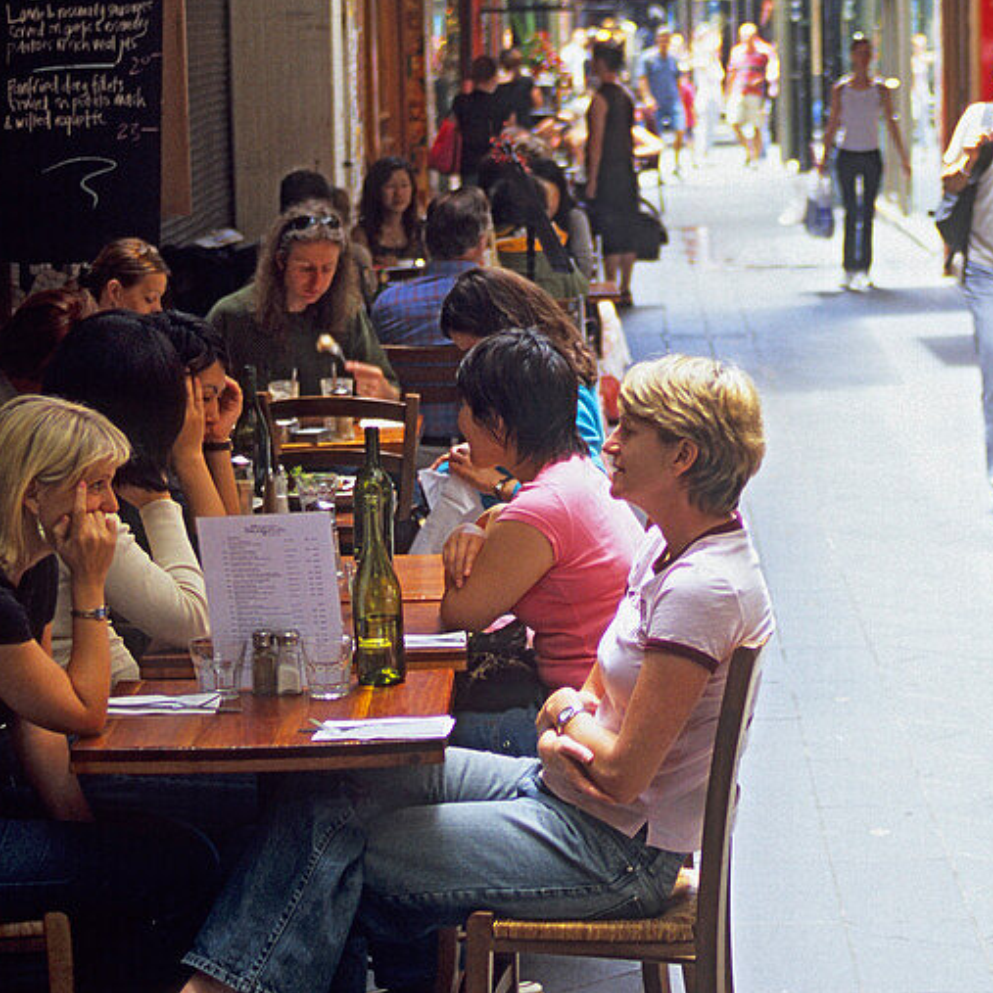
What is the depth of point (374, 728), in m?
4.168
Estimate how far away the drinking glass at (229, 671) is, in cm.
443.4
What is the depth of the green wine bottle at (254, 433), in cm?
642.6
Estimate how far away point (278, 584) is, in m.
4.363
